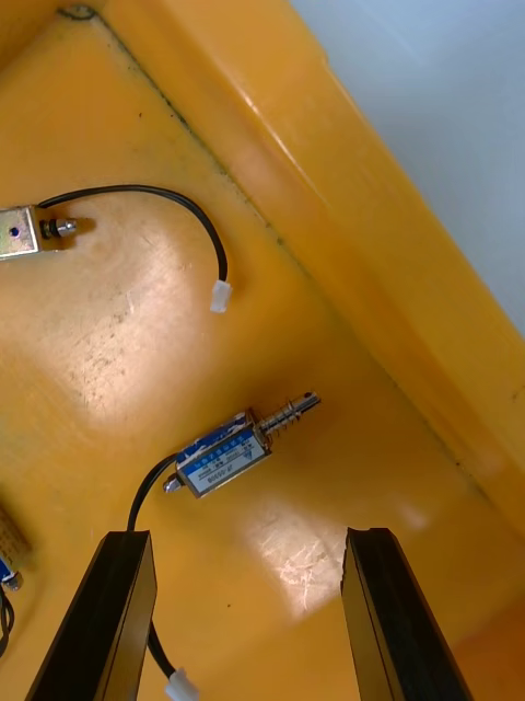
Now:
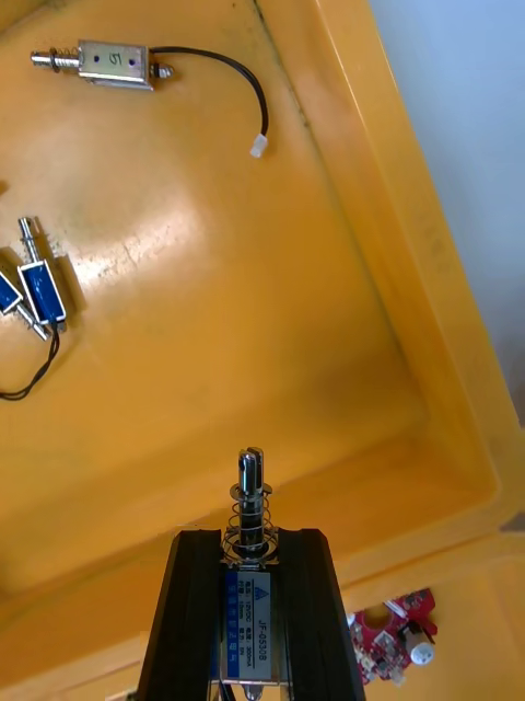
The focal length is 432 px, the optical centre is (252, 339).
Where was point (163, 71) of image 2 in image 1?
[62, 228]
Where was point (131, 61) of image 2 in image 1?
[14, 231]
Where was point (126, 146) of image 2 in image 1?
[43, 329]
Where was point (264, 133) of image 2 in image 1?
[223, 277]
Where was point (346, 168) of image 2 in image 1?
[355, 304]
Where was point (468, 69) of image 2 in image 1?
[485, 115]
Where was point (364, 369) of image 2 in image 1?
[438, 531]
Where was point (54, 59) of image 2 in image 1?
out of view
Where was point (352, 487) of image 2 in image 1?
out of view
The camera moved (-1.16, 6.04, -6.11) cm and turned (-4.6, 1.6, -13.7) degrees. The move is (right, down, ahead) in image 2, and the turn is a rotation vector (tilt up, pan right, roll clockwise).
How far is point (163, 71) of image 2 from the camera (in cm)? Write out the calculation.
Same point in image 1: (62, 228)
Lens distortion: small
Corrected for the turn = (62, 228) rotated by (4.6, -1.6, 13.7) degrees = (79, 143)
Parallax in x = 79 - 163 = -84 px
Pixels from centre = 79 - 252 = -173 px
Depth = (focal length * move right - pixels from centre * move ahead) / parallax = (432 * (-1.16) - (-173) * (-6.11)) / (-84) = (-501.12 - 1057.03) / (-84) = -1558.15 / (-84) = 18.5 cm
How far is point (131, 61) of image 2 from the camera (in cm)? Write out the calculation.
Same point in image 1: (14, 231)
Lens distortion: small
Corrected for the turn = (14, 231) rotated by (4.6, -1.6, 13.7) degrees = (29, 134)
Parallax in x = 29 - 131 = -102 px
Pixels from centre = 29 - 252 = -223 px
Depth = (focal length * move right - pixels from centre * move ahead) / parallax = (432 * (-1.16) - (-223) * (-6.11)) / (-102) = (-501.12 - 1362.53) / (-102) = -1863.65 / (-102) = 18.3 cm
